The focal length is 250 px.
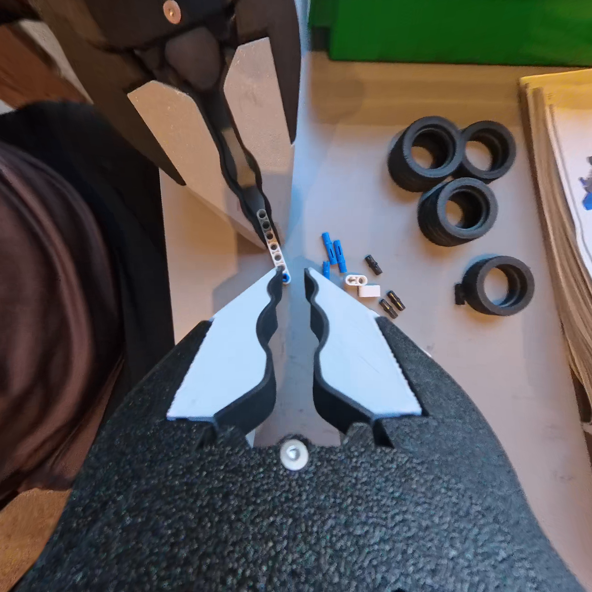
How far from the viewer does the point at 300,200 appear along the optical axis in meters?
0.184

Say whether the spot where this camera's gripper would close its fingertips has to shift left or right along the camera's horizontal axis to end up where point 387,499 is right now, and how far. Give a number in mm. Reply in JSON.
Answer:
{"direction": "right", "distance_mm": 17}

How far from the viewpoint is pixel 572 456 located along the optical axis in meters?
0.186

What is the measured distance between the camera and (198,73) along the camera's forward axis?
0.120 meters

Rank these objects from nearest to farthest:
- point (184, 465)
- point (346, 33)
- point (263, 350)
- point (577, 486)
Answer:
point (184, 465)
point (263, 350)
point (346, 33)
point (577, 486)

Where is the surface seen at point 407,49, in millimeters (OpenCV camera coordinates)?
(79, -174, 175)

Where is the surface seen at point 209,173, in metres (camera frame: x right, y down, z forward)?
(-0.045, -0.064, 0.130)

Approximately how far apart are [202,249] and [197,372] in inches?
4.99

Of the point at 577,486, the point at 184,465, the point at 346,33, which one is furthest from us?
the point at 577,486

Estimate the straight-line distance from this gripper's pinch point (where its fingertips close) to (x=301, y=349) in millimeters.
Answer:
61

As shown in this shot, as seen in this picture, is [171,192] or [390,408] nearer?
[390,408]

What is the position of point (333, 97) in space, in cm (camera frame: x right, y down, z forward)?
(2.8, -14.8, 18.6)

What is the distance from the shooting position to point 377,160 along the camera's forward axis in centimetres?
18.6

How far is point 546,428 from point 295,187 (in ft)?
0.853

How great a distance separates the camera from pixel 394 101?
187 mm

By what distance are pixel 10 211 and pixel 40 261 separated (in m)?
0.040

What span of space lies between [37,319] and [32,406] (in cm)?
6.8

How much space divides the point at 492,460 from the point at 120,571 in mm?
72

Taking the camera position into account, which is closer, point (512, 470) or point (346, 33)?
point (512, 470)

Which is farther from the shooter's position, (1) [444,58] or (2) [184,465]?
(1) [444,58]

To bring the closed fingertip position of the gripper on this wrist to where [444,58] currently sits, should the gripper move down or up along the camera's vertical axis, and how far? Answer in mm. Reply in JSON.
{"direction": "up", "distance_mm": 161}

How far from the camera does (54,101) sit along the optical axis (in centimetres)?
29.2

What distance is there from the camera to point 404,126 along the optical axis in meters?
0.187

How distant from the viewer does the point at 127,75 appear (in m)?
0.101

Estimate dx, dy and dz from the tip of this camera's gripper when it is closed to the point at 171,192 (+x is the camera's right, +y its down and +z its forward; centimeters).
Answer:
(-9.0, -6.1, 2.7)

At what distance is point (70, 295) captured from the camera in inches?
8.33

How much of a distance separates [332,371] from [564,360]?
223mm
